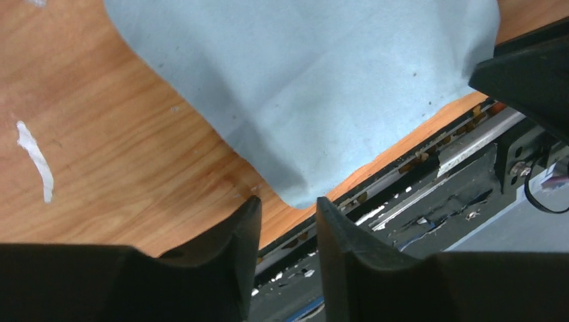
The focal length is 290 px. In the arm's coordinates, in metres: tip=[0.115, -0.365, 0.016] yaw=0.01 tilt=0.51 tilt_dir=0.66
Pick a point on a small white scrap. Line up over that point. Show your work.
Small white scrap: pixel (26, 141)
Going straight down, the gripper lands at: (282, 191)
Offset right in the picture: about -0.094 m
Offset up in the picture: about 0.050 m
Picture right, in the arm's axes = (cos(yaw), sin(yaw)) = (cos(0.01), sin(0.01)) = (1.000, 0.010)
Picture up, in the arm's axes = (-sin(yaw), cos(yaw)) = (-0.010, 1.000)
Move = offset right * picture right + offset up * picture up = -0.094 * (1.000, 0.010) + 0.050 * (-0.010, 1.000) = (-0.095, 0.049) m
New position = tip + move = (0.115, -0.365) + (-0.095, 0.049) = (0.020, -0.316) m
Distance to move = sqrt((-0.095)^2 + 0.049^2) = 0.107 m
Lined up before moving (within 0.02 m)? 0.107 >= 0.02, so no
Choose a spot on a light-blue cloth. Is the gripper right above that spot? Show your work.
Light-blue cloth: pixel (313, 77)
Going straight down, the gripper lands at: (282, 191)
Offset right in the picture: about 0.013 m
Offset up in the picture: about 0.061 m
Picture right, in the arm's axes = (cos(yaw), sin(yaw)) = (cos(0.01), sin(0.01)) = (1.000, 0.010)
Picture up, in the arm's axes = (-sin(yaw), cos(yaw)) = (-0.010, 1.000)
Move = offset right * picture right + offset up * picture up = 0.013 * (1.000, 0.010) + 0.061 * (-0.010, 1.000) = (0.012, 0.061) m
New position = tip + move = (0.115, -0.365) + (0.012, 0.061) = (0.127, -0.304) m
Distance to move = sqrt(0.012^2 + 0.061^2) = 0.062 m
Lined up (within 0.02 m)? 0.062 >= 0.02, so no
